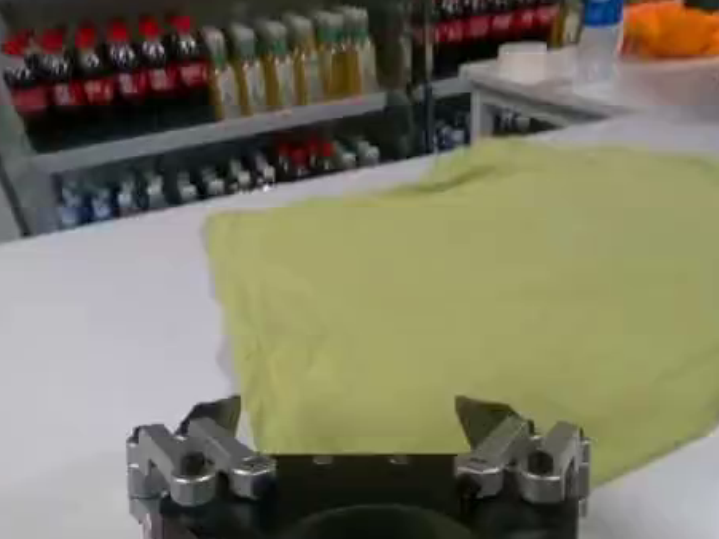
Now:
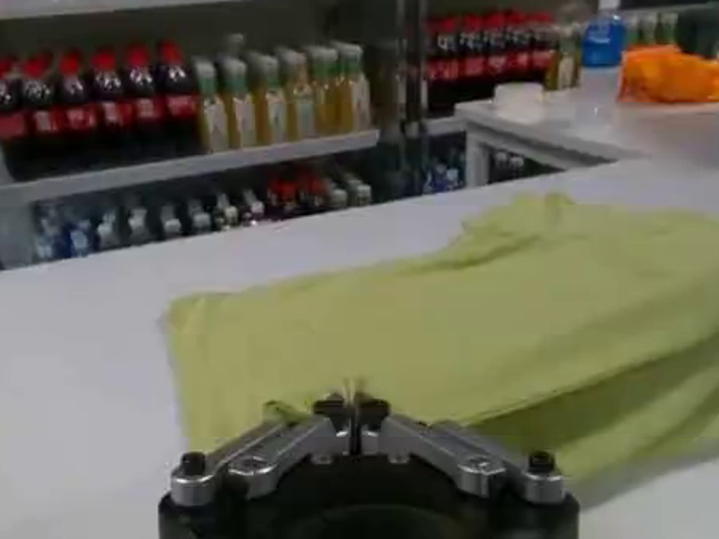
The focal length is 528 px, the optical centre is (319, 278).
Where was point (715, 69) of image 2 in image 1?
[715, 22]
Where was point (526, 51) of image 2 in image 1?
[531, 10]
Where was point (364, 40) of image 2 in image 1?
[369, 4]
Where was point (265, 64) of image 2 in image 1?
[273, 31]
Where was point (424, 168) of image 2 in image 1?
[430, 129]
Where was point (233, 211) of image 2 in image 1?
[246, 176]
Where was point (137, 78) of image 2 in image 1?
[150, 49]
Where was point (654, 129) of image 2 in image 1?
[652, 85]
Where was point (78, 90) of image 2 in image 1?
[95, 62]
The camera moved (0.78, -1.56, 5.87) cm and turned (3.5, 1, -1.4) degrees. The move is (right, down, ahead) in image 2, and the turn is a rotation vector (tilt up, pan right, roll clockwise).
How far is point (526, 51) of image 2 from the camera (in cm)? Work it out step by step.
Match in image 1: (531, 10)
Lens distortion: small
Corrected for the turn = (531, 10) rotated by (-3.5, -1, 1.4) degrees = (520, 56)
Shift in x = 520 - 526 = -6 px, too small to triangulate
Depth ≈ 141.7 cm
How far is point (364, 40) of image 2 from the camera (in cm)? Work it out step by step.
Match in image 1: (369, 4)
Lens distortion: small
Corrected for the turn = (369, 4) rotated by (-3.5, -1, 1.4) degrees = (364, 45)
Shift in y = 45 - 40 = 5 px, too small to triangulate
Depth ≈ 130.9 cm
